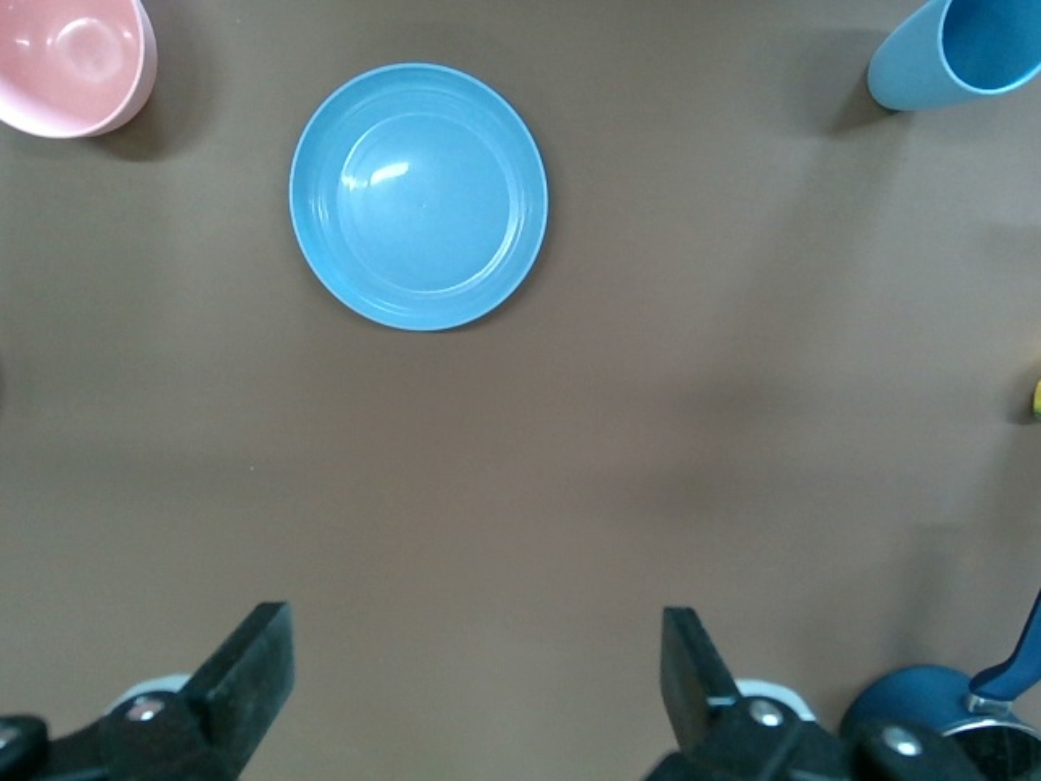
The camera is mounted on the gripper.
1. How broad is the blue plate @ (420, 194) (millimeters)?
Around 199 mm, I'd say.
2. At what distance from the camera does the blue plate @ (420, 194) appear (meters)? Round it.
I'd estimate 0.50 m.
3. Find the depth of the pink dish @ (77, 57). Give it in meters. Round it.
Somewhere near 0.47 m.
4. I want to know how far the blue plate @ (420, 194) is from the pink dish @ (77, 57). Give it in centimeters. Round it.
Roughly 27 cm.
